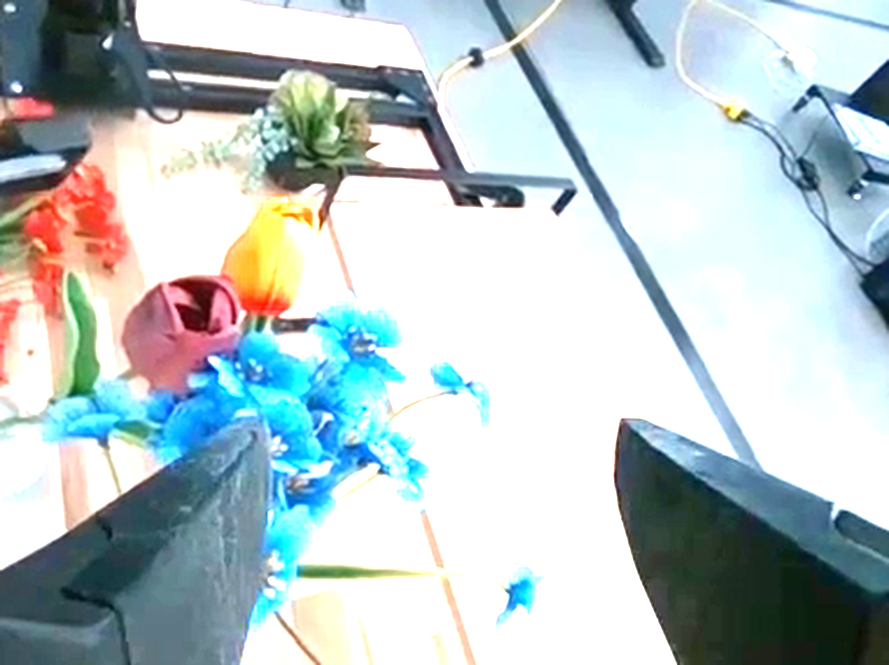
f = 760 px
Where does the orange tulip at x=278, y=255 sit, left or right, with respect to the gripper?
left

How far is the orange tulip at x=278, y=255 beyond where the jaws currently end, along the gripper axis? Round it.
approximately 16 centimeters

